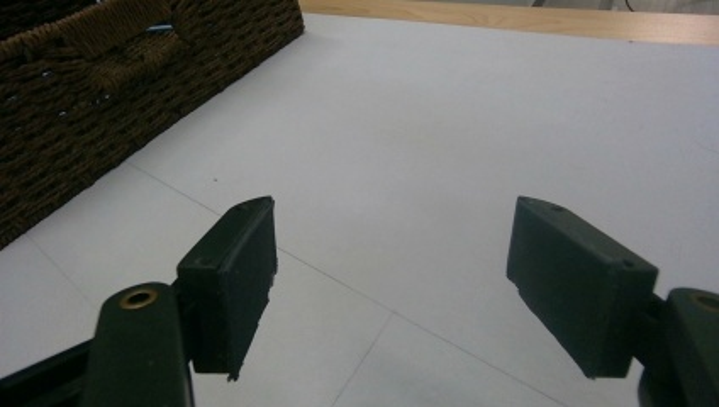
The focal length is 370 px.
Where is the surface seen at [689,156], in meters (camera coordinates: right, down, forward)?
(0.193, -0.027, 0.214)

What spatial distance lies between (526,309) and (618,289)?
0.12 m

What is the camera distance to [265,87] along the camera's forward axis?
1.215 ft

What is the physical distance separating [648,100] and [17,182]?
1.513 ft

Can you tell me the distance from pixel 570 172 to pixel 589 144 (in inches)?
1.14

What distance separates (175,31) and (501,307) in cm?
34.4

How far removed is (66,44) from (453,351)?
33.1 cm

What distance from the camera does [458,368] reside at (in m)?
0.16

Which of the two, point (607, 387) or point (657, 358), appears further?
point (607, 387)

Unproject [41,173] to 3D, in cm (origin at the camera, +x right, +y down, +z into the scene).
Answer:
(-25.1, -2.3, 28.9)

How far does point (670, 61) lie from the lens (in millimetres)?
272

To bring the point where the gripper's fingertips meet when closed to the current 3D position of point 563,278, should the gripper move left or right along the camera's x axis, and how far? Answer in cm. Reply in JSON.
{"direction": "right", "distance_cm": 3.6}

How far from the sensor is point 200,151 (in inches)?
12.52

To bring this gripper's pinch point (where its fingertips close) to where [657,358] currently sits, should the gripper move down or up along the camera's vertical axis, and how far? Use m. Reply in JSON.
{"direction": "down", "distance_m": 0.021}

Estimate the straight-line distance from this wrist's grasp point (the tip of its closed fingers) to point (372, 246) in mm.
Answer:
106

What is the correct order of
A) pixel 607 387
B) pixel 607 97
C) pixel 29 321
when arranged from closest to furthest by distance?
1. pixel 607 387
2. pixel 29 321
3. pixel 607 97

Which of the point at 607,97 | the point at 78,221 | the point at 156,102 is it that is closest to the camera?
the point at 607,97

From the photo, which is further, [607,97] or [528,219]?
[607,97]

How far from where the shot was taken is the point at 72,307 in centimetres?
23.2

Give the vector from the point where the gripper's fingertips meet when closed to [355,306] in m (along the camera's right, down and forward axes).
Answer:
(-0.011, 0.048, 0.082)

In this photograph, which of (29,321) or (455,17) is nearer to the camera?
(29,321)

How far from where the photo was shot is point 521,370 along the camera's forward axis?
15.9cm

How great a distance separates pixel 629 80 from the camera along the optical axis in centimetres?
26.8

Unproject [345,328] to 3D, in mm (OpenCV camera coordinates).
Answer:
(-7, 64, 187)

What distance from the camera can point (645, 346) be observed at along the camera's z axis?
0.219 ft

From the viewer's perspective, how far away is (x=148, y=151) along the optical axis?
33.4 centimetres

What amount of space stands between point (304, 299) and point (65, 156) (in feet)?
0.81
